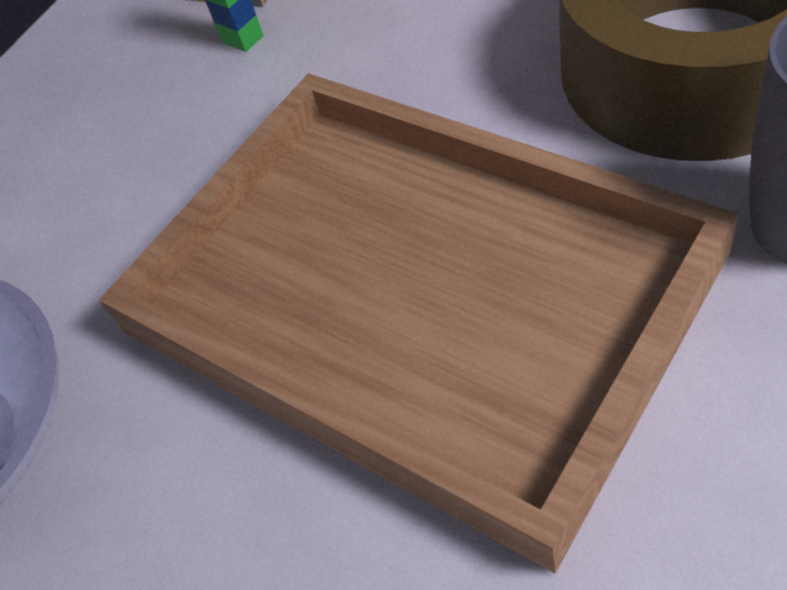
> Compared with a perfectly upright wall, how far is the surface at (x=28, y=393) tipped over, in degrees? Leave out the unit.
51
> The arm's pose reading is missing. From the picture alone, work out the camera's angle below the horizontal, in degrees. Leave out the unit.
53
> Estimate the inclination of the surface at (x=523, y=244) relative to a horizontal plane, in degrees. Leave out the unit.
0
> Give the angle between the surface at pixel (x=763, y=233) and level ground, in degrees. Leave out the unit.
80
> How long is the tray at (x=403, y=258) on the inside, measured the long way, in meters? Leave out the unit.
0.17
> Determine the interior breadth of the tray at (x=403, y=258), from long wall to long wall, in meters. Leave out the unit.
0.12
